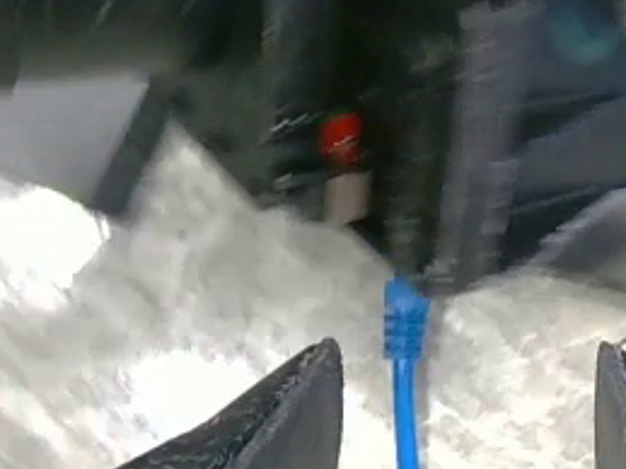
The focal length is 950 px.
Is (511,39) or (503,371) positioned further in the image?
(503,371)

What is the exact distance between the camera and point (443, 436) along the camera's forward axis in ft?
0.921

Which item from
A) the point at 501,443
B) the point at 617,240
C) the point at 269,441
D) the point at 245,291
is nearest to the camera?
the point at 269,441

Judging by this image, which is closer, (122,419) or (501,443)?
(501,443)

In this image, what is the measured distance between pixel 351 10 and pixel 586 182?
0.060m

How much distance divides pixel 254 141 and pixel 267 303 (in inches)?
5.37

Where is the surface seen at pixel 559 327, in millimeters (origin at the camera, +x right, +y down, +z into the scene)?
(74, 28, 279)

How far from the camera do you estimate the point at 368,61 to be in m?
0.159

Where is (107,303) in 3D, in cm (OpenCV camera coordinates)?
(-6.1, 2.1, 30.5)

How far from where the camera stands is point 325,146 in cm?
16.6

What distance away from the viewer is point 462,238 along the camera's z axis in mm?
150

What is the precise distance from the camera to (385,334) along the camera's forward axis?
0.274m

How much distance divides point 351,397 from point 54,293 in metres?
0.096

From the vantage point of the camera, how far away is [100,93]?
0.942 ft

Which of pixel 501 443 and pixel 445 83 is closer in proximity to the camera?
pixel 445 83

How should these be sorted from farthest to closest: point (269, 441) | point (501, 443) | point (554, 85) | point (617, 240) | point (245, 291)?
point (245, 291), point (501, 443), point (617, 240), point (554, 85), point (269, 441)

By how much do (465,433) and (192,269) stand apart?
0.317 feet

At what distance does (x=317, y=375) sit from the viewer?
0.434ft

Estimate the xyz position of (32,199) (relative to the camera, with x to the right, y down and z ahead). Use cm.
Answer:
(-8.4, -1.1, 31.3)

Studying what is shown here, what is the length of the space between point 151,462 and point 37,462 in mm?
215

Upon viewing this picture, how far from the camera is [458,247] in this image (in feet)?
0.496

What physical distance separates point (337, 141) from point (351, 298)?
0.130 metres

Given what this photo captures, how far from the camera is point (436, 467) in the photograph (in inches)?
11.01
